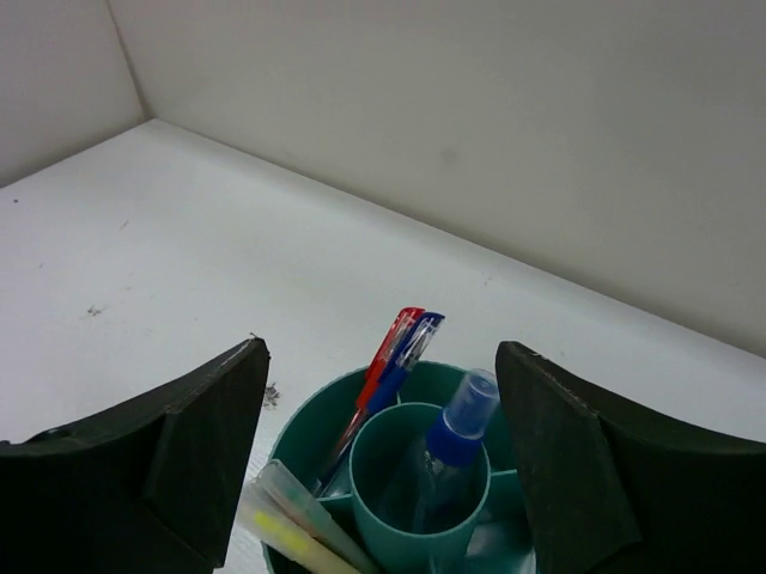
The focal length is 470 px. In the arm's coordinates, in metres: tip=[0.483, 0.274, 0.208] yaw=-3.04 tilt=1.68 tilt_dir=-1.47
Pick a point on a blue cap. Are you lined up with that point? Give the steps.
Blue cap: pixel (457, 431)
Going straight down, the gripper lands at: (377, 562)
Offset right in the picture ≈ 0.034 m
Offset up in the picture ≈ 0.010 m
Picture right, in the arm's axes = (cos(yaw), sin(yaw)) = (cos(-3.04), sin(-3.04)) = (-0.995, -0.101)
Picture up, in the arm's axes = (-sin(yaw), cos(yaw)) = (0.101, -0.995)
Move = offset right * picture right + offset up * picture up = 0.034 * (-0.995, -0.101) + 0.010 * (0.101, -0.995) = (-0.033, -0.013) m
Target = tip + move = (0.483, 0.274) + (-0.033, -0.013) = (0.450, 0.261) m
Length of the move = sqrt((-0.033)^2 + (-0.013)^2) = 0.035 m
Lined up (within 0.02 m)? 0.035 >= 0.02, so no
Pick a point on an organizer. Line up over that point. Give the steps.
Organizer: pixel (314, 427)
Going straight down, the gripper lands at: (377, 562)
Offset right in the picture ≈ -0.036 m
Offset up in the picture ≈ 0.047 m
Picture right, in the arm's axes = (cos(yaw), sin(yaw)) = (cos(-3.04), sin(-3.04)) = (-0.995, -0.101)
Picture up, in the arm's axes = (-sin(yaw), cos(yaw)) = (0.101, -0.995)
Move = offset right * picture right + offset up * picture up = -0.036 * (-0.995, -0.101) + 0.047 * (0.101, -0.995) = (0.041, -0.043) m
Target = tip + move = (0.483, 0.274) + (0.041, -0.043) = (0.524, 0.231) m
Length of the move = sqrt(0.041^2 + (-0.043)^2) = 0.059 m
Lined up to begin with (within 0.02 m)? 0.059 >= 0.02, so no
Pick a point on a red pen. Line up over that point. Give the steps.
Red pen: pixel (391, 346)
Going straight down, the gripper lands at: (377, 562)
Offset right in the picture ≈ 0.007 m
Offset up in the picture ≈ 0.069 m
Picture right, in the arm's axes = (cos(yaw), sin(yaw)) = (cos(-3.04), sin(-3.04)) = (-0.995, -0.101)
Picture up, in the arm's axes = (-sin(yaw), cos(yaw)) = (0.101, -0.995)
Move = offset right * picture right + offset up * picture up = 0.007 * (-0.995, -0.101) + 0.069 * (0.101, -0.995) = (0.000, -0.069) m
Target = tip + move = (0.483, 0.274) + (0.000, -0.069) = (0.483, 0.205) m
Length of the move = sqrt(0.000^2 + (-0.069)^2) = 0.069 m
Lined up to begin with (within 0.02 m)? 0.069 >= 0.02, so no
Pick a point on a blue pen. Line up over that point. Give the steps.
Blue pen: pixel (417, 341)
Going straight down, the gripper lands at: (377, 562)
Offset right in the picture ≈ 0.020 m
Offset up in the picture ≈ 0.068 m
Picture right, in the arm's axes = (cos(yaw), sin(yaw)) = (cos(-3.04), sin(-3.04)) = (-0.995, -0.101)
Picture up, in the arm's axes = (-sin(yaw), cos(yaw)) = (0.101, -0.995)
Move = offset right * picture right + offset up * picture up = 0.020 * (-0.995, -0.101) + 0.068 * (0.101, -0.995) = (-0.013, -0.070) m
Target = tip + move = (0.483, 0.274) + (-0.013, -0.070) = (0.470, 0.204) m
Length of the move = sqrt((-0.013)^2 + (-0.070)^2) = 0.071 m
Lined up to begin with (within 0.02 m)? 0.071 >= 0.02, so no
